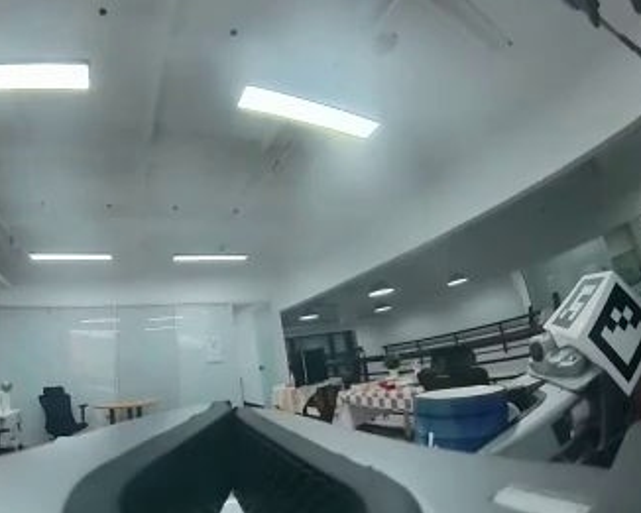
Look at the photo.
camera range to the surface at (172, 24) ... 186.5 cm.
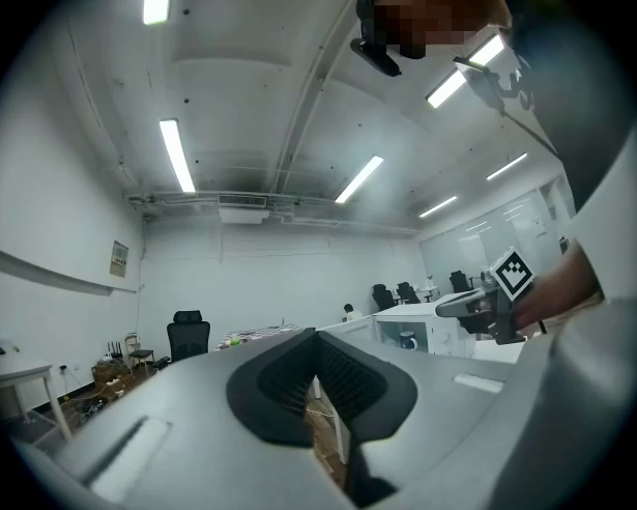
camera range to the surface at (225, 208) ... 265.2 cm.
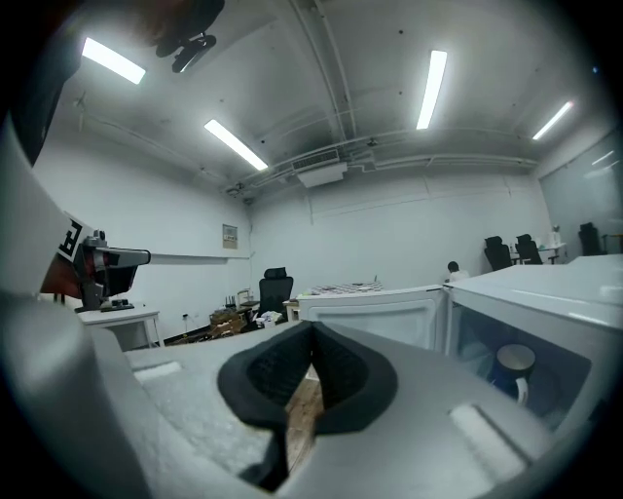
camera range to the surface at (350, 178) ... 316.1 cm.
